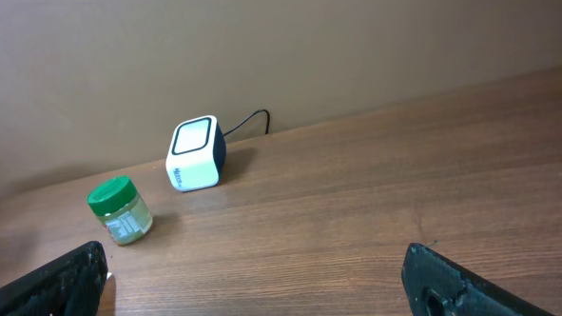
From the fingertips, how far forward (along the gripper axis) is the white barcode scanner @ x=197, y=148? Approx. 40.0 centimeters.
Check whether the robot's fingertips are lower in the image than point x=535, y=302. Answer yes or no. No.
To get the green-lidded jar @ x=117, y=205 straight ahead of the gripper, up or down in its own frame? Down.
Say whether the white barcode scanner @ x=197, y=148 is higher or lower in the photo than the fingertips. Higher.
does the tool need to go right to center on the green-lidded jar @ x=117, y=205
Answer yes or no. No.
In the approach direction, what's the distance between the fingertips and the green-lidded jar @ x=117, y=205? Approx. 28.1 centimeters.
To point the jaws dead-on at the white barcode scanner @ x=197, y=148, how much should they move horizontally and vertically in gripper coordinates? Left 10.0 centimeters / down 15.4 centimeters.
